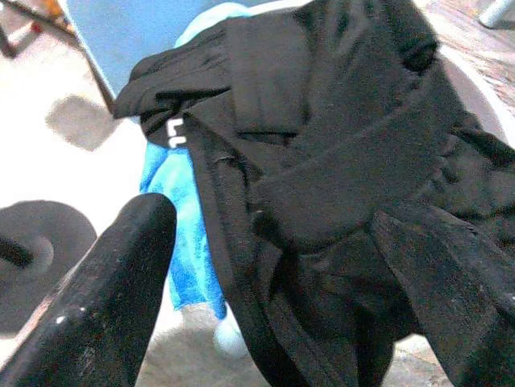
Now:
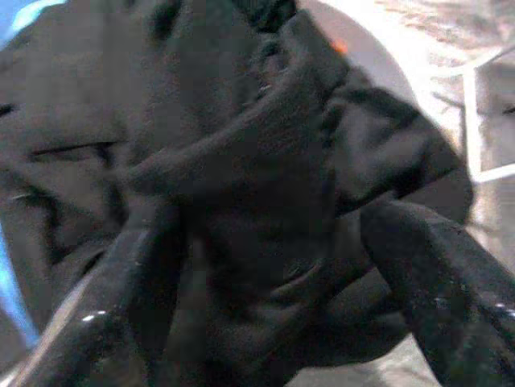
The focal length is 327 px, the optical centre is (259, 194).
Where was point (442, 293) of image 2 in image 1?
on the gripper
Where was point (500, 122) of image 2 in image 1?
out of view
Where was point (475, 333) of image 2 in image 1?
on the gripper
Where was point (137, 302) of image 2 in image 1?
on the gripper
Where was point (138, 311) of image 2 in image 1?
on the gripper
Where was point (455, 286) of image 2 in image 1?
on the gripper
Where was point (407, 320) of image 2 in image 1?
on the gripper
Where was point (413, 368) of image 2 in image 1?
out of view
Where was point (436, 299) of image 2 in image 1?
on the gripper
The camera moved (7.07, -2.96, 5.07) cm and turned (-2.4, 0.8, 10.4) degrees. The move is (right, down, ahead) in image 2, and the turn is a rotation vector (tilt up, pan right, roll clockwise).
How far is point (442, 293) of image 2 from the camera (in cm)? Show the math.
Same point in image 1: it moves with the camera, so can't triangulate
Depth by eye ≈ 6.6 cm
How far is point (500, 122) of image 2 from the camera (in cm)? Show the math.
Same point in image 1: out of view, so can't triangulate
Depth by eye ≈ 101.1 cm
